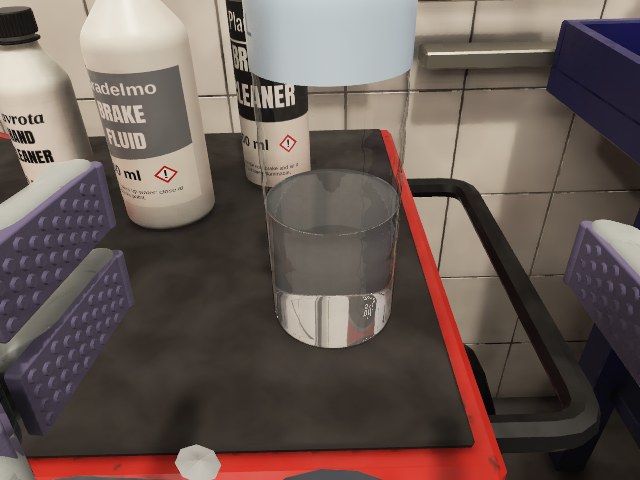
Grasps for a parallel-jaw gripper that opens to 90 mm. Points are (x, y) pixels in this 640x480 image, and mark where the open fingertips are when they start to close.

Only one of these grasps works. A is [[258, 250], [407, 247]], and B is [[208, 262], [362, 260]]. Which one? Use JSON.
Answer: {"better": "A", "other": "finger_hits_object"}

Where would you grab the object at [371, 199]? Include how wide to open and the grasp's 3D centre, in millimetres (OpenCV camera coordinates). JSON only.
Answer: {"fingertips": [[260, 242], [405, 241]], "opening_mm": 90, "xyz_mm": [8, 1, 305]}

